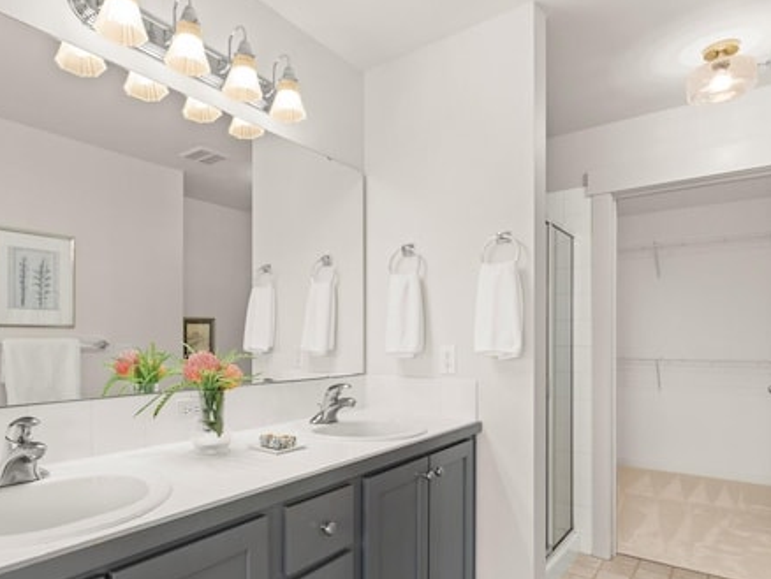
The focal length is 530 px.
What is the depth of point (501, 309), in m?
1.95
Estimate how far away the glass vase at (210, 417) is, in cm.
152.1
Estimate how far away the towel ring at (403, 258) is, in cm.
227.9
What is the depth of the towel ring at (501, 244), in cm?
201.8
